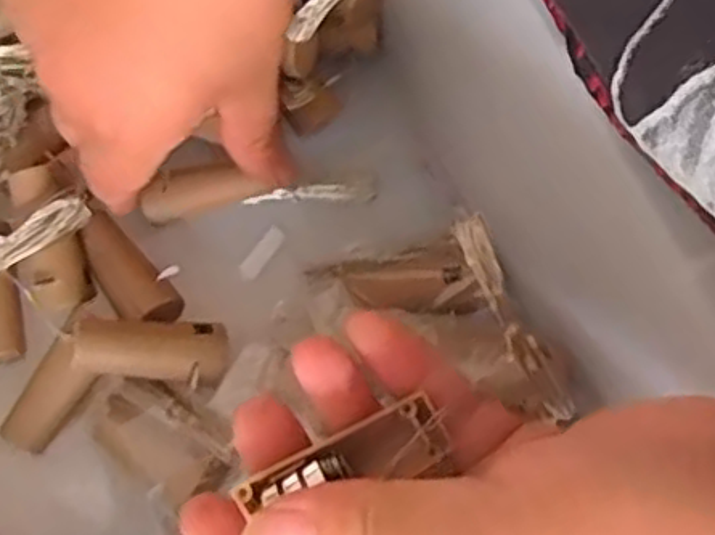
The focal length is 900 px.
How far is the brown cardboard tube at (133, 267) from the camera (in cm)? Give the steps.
Edges: (85, 226), (171, 322)
Physical span ≈ 4.6 cm
Span in the image = √((171 − 85)² + (322 − 226)²) = 129 px
Distance from the camera = focal length × physical span ÷ span in the image = 900 × 4.6 ÷ 129 = 32.1 cm
